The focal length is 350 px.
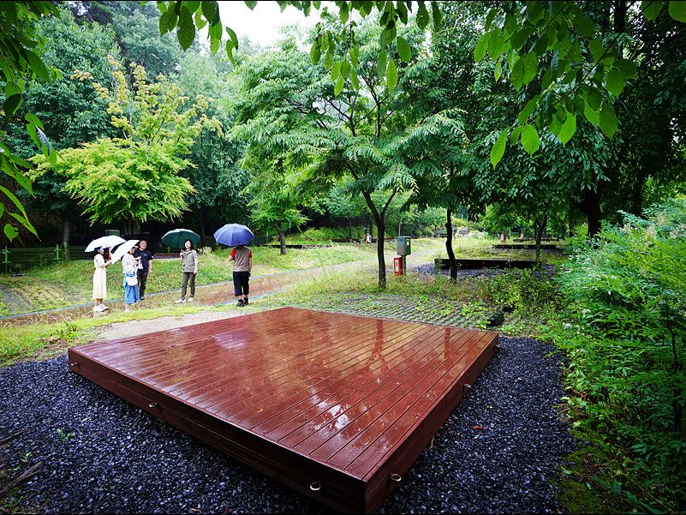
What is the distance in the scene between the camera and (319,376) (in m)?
3.09

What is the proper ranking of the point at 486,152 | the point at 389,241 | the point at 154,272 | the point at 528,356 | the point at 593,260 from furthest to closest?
the point at 389,241 > the point at 154,272 > the point at 486,152 > the point at 528,356 > the point at 593,260

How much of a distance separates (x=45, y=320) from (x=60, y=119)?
10984 mm

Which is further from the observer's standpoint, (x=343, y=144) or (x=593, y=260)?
(x=343, y=144)

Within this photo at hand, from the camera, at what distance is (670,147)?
268 inches

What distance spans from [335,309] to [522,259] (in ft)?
32.4

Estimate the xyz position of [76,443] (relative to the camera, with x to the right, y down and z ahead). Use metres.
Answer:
(-2.03, 1.42, 2.61)

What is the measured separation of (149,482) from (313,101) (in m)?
7.52

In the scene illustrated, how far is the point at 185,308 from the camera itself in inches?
306

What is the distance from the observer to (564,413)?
3.07 metres

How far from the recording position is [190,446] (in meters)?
2.61

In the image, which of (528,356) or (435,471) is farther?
(528,356)

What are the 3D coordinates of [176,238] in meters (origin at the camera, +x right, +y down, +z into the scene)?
(-4.97, -0.56, 10.37)

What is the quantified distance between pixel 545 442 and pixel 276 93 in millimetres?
7522

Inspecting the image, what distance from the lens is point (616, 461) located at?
237 centimetres

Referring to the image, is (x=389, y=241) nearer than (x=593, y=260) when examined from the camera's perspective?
No

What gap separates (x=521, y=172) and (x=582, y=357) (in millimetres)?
4278

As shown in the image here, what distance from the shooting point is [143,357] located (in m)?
3.54

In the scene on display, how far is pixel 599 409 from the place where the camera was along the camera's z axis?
2824 millimetres

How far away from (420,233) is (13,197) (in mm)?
40300

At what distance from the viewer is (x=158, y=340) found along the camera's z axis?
13.7ft

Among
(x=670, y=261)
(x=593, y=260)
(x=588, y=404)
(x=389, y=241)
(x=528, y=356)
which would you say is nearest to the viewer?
(x=670, y=261)

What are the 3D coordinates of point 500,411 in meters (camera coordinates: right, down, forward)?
(1.36, 1.33, 3.12)
